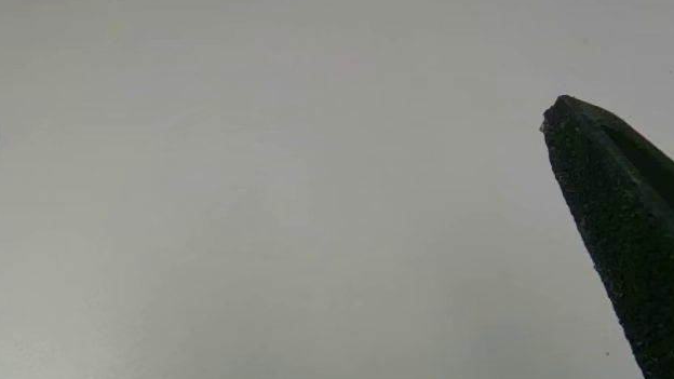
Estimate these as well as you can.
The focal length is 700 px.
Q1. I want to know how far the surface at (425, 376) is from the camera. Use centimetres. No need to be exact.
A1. About 24cm from the camera.

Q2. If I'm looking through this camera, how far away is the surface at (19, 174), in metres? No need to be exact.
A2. The surface at (19, 174) sits about 0.29m away.

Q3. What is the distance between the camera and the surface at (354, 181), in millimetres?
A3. Its depth is about 305mm.

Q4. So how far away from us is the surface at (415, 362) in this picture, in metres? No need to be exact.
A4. Approximately 0.25m.

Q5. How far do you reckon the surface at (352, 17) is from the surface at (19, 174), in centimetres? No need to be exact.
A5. roughly 21cm

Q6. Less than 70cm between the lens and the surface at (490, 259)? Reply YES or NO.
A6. YES.

